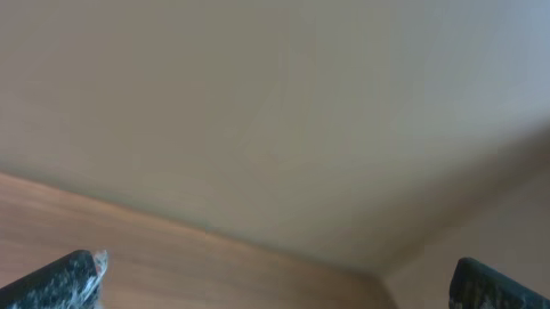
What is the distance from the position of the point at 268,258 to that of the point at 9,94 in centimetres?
52.6

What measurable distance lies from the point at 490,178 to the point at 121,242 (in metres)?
0.791

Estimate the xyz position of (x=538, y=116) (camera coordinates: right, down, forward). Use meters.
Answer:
(0.533, -0.076, 0.734)

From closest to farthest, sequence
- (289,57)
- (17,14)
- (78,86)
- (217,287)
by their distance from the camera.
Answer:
(17,14)
(78,86)
(289,57)
(217,287)

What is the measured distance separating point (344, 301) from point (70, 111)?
0.687 metres

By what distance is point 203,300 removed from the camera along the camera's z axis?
0.566 metres

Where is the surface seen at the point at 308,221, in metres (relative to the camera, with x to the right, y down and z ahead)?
(0.070, 0.138, 0.769)

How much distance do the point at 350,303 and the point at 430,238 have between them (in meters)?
0.295

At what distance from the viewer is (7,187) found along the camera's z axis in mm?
467

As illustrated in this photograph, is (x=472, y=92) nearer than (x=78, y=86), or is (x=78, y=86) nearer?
(x=78, y=86)

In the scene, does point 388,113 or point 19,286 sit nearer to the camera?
point 19,286

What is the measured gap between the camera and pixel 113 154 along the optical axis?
20.42 inches

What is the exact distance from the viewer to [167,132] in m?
0.518

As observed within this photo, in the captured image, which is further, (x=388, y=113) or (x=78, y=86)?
(x=388, y=113)

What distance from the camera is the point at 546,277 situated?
32.12 inches

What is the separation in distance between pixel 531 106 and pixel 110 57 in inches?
29.20

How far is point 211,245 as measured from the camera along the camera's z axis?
0.660 metres

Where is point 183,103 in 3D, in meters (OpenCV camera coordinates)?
(-0.122, -0.068, 0.491)

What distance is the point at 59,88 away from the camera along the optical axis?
431mm

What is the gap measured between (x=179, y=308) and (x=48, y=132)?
11.54 inches

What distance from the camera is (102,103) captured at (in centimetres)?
45.9

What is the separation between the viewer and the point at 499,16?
525 millimetres

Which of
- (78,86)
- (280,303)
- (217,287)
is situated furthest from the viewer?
(280,303)
